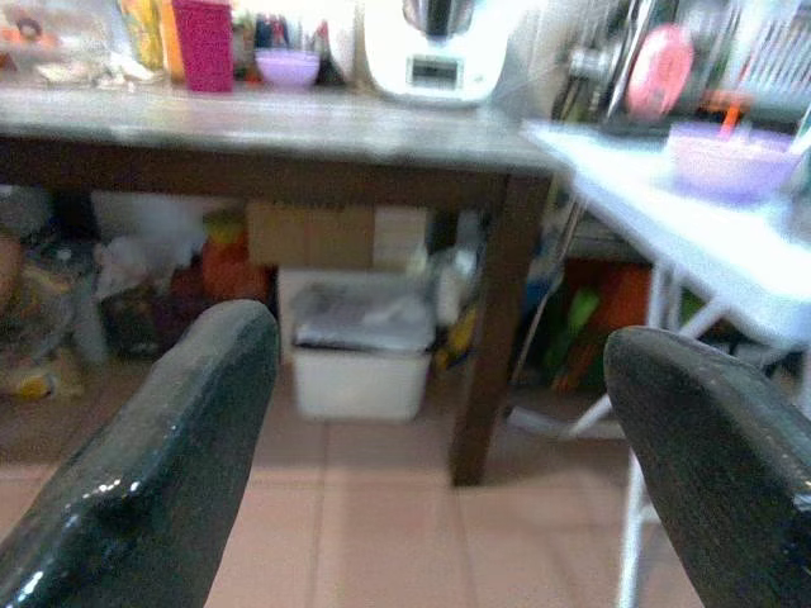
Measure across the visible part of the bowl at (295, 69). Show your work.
Real size ~ 12.3 cm
Opposite edges: (257, 66), (317, 71)
Size in the image = sqrt((317 - 257)**2 + (71 - 66)**2) = 60 px
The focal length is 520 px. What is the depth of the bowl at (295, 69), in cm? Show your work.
Distance = focal length * real size / size in the image = 520 * 12.3 / 60 = 106.6 cm
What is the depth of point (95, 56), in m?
1.07
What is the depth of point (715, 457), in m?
0.07
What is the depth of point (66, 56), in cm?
101.0
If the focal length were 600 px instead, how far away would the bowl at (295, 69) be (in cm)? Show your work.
Distance = focal length * real size / size in the image = 600 * 12.3 / 60 = 123.0 cm
